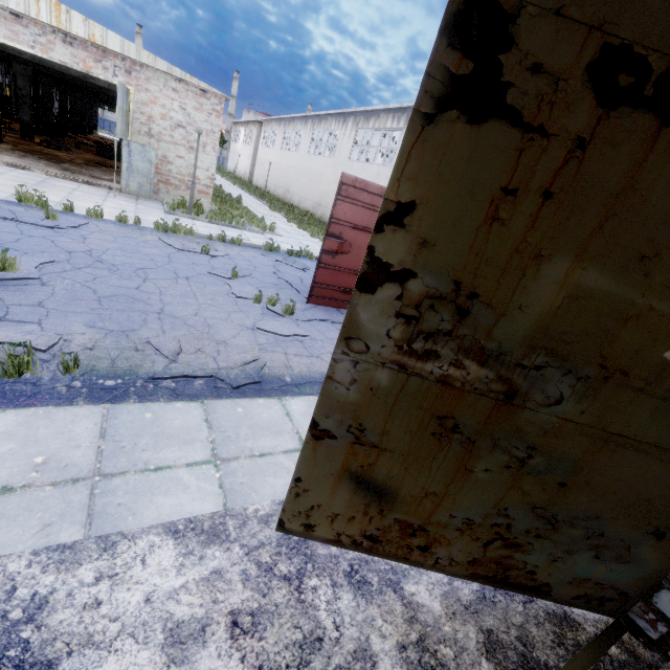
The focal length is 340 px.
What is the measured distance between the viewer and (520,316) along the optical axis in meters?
1.75

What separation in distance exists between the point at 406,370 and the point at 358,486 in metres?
0.93

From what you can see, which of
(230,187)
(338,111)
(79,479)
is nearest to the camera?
(79,479)

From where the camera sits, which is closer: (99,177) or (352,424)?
(352,424)

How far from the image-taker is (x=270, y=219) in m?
20.9

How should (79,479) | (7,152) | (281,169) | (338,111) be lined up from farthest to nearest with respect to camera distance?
(281,169)
(338,111)
(7,152)
(79,479)

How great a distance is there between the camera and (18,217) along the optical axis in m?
8.05

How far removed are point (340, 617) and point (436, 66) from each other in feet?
10.3

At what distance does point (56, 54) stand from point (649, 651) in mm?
20147

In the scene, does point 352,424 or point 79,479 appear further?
point 79,479

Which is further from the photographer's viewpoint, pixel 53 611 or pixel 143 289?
pixel 143 289

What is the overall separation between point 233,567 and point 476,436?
1978mm

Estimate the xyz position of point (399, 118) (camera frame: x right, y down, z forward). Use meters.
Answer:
(3.77, -12.65, 19.61)

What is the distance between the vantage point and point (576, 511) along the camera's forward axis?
2.23m

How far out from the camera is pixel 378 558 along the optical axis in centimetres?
277

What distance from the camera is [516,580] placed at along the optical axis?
8.29 ft

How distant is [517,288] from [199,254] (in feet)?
31.3

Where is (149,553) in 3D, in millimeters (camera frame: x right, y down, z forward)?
(-1348, 1583, 2430)

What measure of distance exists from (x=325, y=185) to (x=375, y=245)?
28110 mm

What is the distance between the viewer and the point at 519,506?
2242mm

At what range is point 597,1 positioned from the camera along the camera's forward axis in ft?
4.15

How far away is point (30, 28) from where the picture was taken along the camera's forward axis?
11.6 metres

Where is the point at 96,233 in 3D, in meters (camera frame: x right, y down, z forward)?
(-6.18, -2.62, 8.69)
